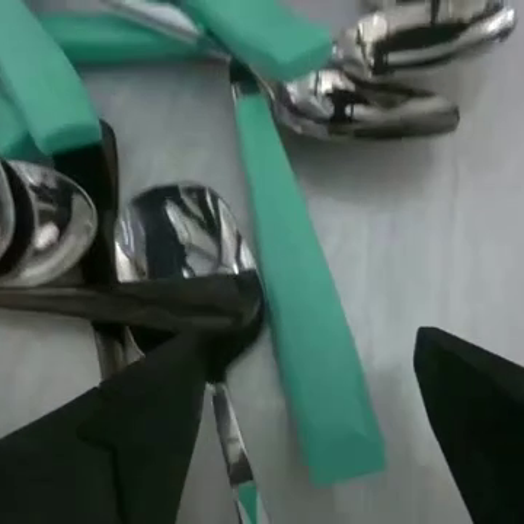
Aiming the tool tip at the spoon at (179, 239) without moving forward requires 0.033 metres left and 0.018 metres up.
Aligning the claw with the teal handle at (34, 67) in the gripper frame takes 0.078 metres left and 0.062 metres up.
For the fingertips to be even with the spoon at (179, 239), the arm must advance 0.023 metres.
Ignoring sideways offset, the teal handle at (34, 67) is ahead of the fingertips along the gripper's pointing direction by 0.053 metres.
